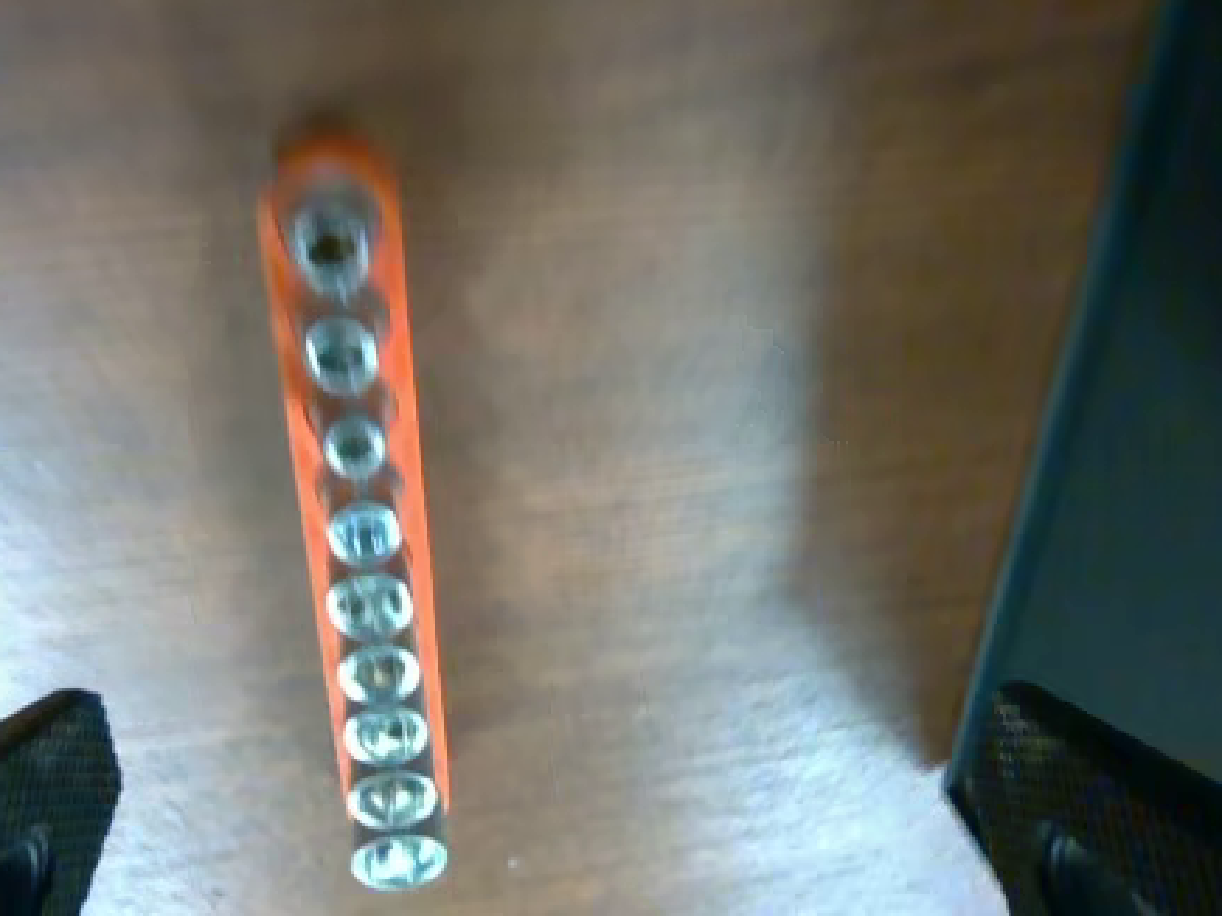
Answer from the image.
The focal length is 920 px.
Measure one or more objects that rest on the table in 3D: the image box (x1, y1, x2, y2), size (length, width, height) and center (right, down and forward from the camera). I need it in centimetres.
orange socket rail: [258, 138, 449, 891], [11.6, 1.6, 2.1], [-3.4, 1.6, 13.0] cm

